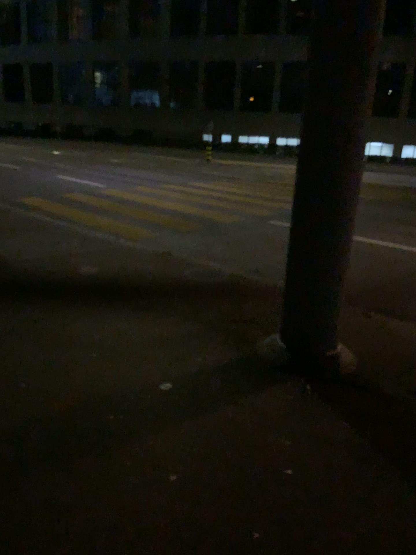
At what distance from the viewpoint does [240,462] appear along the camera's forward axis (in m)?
2.18

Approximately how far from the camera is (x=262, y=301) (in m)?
4.36

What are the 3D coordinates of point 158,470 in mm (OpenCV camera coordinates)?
(-220, 894, 2096)

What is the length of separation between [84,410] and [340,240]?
5.87 ft

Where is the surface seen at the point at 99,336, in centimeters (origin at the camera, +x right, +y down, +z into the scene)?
(-81, 48, 349)

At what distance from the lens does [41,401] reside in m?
2.60

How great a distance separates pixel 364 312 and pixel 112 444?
285 centimetres

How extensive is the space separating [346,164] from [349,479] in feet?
5.52

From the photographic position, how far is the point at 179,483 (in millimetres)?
2020

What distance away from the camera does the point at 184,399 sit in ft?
8.81

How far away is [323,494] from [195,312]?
2.21 m

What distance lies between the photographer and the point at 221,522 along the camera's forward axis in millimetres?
1817

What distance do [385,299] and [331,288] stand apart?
2.11 meters

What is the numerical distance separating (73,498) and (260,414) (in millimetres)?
1068

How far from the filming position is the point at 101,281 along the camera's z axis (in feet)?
15.5

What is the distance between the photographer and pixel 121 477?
2.05 metres

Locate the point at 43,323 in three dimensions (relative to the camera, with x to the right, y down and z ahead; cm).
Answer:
(-130, 41, 369)

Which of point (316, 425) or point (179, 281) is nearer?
point (316, 425)

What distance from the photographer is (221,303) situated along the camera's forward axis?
4.25m
